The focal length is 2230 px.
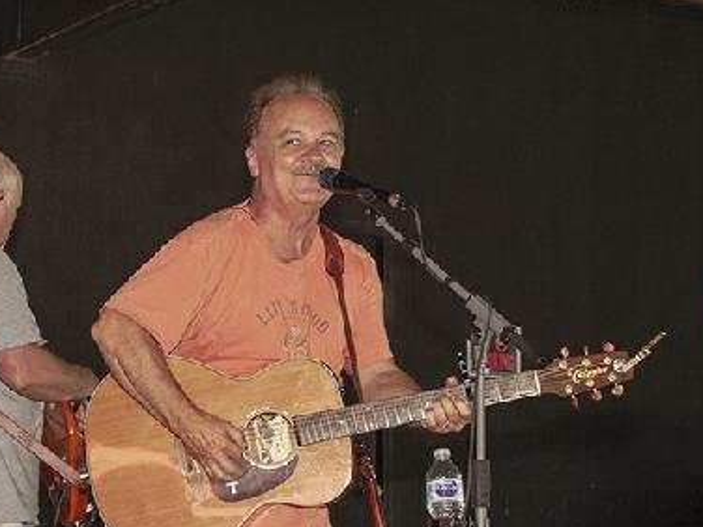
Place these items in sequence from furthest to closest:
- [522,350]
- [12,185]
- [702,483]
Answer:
[702,483]
[12,185]
[522,350]

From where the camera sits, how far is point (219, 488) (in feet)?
15.4

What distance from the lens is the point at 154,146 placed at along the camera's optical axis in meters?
11.8

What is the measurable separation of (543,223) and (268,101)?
8935 mm

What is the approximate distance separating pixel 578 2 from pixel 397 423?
9595mm

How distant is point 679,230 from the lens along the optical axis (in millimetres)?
14451

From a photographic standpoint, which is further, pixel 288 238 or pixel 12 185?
pixel 12 185

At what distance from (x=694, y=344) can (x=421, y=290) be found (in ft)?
8.09

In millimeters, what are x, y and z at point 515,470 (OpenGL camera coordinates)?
(973, -1236, -13465)

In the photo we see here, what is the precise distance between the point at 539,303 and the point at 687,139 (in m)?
1.68

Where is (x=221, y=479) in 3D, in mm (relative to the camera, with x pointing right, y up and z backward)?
(-271, -452, -4658)

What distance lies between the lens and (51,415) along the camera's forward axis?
6.57 meters

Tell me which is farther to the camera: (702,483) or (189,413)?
(702,483)

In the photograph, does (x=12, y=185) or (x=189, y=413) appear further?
(x=12, y=185)

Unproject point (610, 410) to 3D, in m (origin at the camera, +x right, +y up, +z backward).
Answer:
(1.58, -0.90, -13.92)

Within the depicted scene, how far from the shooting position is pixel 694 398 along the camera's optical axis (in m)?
14.4

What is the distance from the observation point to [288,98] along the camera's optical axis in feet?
16.0

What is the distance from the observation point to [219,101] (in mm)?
12155

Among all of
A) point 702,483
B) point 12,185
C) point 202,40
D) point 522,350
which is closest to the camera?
point 522,350

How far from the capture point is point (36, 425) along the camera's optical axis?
6176 millimetres

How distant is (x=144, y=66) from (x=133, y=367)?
7305mm

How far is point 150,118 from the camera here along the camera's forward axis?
38.8ft

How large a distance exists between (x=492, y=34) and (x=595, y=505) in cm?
295
